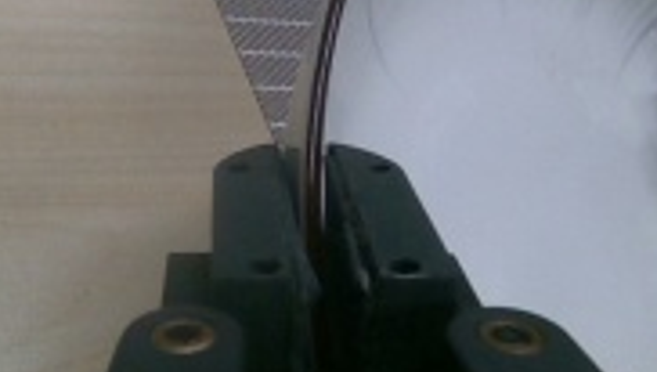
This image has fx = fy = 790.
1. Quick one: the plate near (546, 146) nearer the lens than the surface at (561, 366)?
no
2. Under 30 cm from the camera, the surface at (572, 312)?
yes
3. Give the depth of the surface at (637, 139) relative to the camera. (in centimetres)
20.5 cm
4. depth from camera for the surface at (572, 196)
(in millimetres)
196 mm
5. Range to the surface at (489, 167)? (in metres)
0.182 m
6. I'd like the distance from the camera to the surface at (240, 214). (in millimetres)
91 mm
